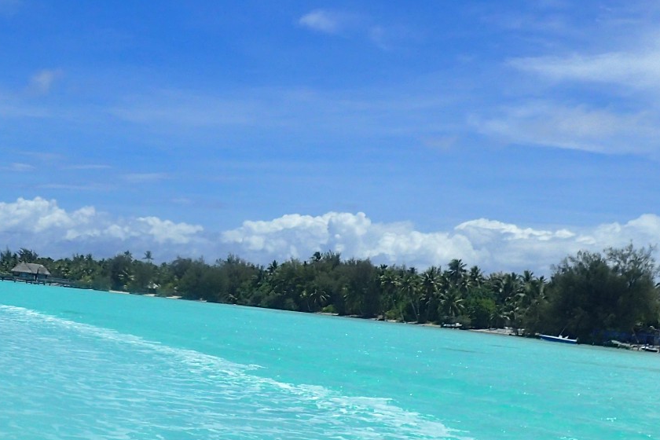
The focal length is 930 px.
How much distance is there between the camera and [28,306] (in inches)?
2156

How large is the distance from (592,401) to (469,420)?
9.48 metres

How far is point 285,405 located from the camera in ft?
59.0

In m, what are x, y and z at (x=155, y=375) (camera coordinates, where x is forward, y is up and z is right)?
(21.46, -3.68, -4.13)

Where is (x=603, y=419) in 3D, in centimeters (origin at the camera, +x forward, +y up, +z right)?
(2214, -459, 614)

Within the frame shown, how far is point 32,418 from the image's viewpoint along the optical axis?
13.0m

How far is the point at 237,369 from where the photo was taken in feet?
83.0

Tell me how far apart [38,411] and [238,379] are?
912cm

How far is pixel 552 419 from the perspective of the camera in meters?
20.9

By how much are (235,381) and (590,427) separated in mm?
7810

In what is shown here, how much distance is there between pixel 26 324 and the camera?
3564 centimetres

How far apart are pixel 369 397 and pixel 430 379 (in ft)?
27.1

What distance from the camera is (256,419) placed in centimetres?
1547

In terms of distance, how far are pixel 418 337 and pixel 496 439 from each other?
56704 millimetres

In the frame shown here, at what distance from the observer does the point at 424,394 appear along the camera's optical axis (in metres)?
23.6

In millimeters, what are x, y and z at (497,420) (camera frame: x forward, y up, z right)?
(19354, -4087, 3318)

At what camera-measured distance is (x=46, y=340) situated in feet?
93.2

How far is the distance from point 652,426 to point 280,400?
8983mm
